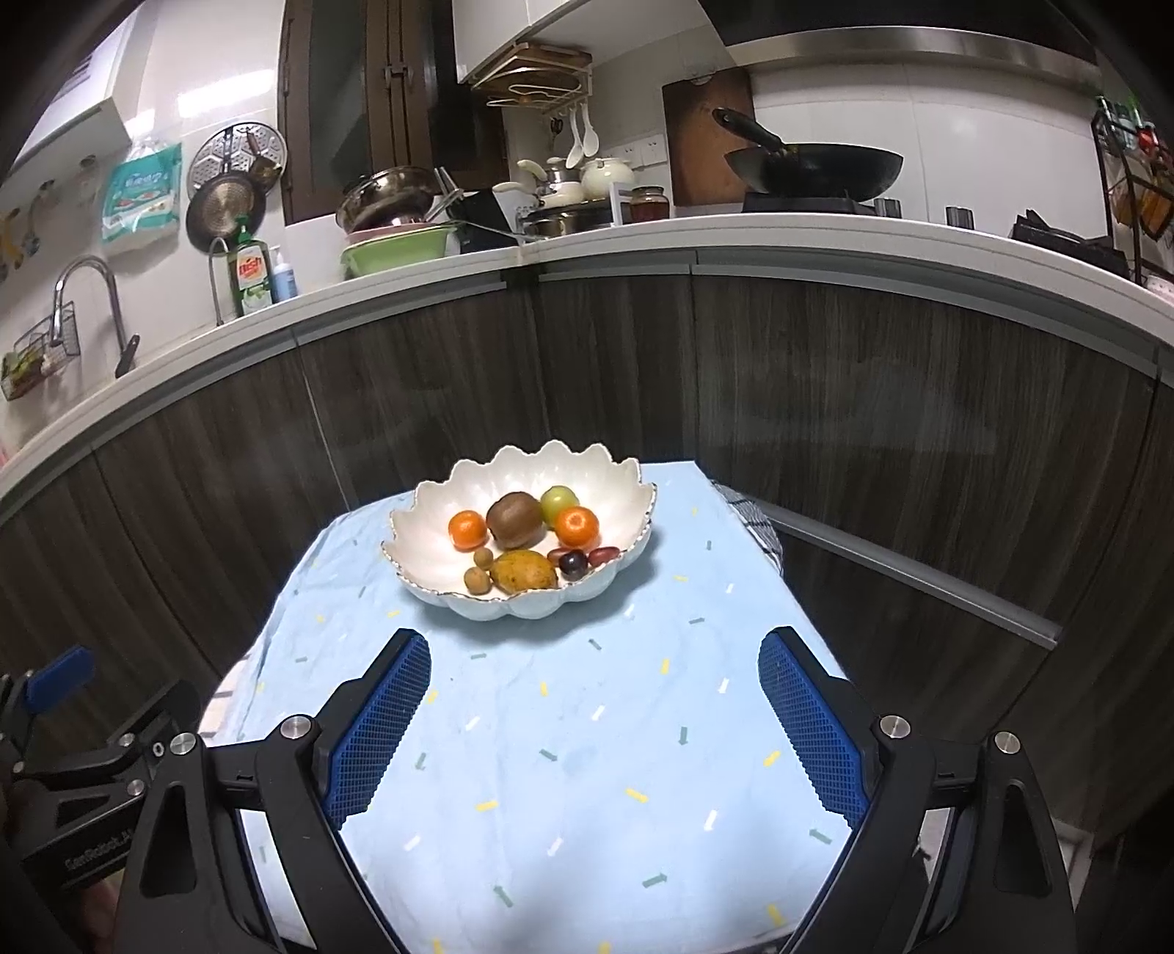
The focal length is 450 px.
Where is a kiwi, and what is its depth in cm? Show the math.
Location: (515, 518)
Opposite edges: (491, 532), (541, 508)
Size in pixels = √((541 − 491)² + (532 − 508)²) = 55 px
Actual size ≈ 5.9 cm
Distance = focal length × actual size ÷ size in pixels = 450 × 5.9 ÷ 55 = 48.3 cm
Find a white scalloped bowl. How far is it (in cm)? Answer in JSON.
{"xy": [430, 568], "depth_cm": 45.8}
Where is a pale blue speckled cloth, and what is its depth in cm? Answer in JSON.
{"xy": [596, 776], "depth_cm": 26.6}
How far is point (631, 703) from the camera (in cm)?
31.8
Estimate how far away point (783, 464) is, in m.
0.560
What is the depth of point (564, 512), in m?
0.480
